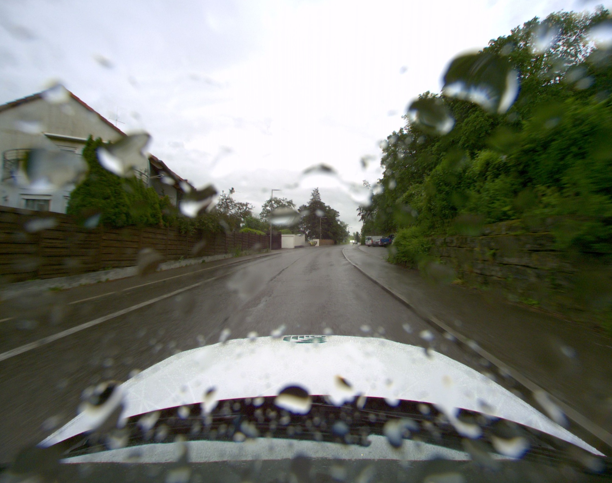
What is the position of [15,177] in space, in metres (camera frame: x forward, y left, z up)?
(9.57, 10.94, 2.37)

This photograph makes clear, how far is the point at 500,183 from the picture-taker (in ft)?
24.6

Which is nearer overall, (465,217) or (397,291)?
(397,291)

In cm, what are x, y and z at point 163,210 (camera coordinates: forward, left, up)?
(1231, 681, 147)

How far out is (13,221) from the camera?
19.9 ft

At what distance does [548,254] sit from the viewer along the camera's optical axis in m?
5.27

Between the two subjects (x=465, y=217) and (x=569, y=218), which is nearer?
(x=569, y=218)

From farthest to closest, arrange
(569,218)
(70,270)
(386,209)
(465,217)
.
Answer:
(386,209)
(465,217)
(70,270)
(569,218)

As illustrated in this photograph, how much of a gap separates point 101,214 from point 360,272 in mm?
10231

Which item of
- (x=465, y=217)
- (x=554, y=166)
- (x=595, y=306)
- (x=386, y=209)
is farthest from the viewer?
(x=386, y=209)

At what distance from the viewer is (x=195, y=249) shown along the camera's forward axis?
1533 cm

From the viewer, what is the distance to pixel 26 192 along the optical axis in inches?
379

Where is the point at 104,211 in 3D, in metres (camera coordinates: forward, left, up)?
(8.47, 6.66, 0.98)

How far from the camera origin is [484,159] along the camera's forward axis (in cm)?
848

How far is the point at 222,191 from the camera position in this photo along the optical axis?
51.0ft

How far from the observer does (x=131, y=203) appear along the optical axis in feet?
31.9

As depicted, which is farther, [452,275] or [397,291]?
[452,275]

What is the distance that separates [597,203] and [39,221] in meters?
12.6

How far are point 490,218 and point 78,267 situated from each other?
40.3 ft

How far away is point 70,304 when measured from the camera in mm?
5851

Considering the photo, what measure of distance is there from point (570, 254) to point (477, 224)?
3665mm

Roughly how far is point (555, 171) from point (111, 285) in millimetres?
12273

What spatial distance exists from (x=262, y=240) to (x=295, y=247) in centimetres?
1938
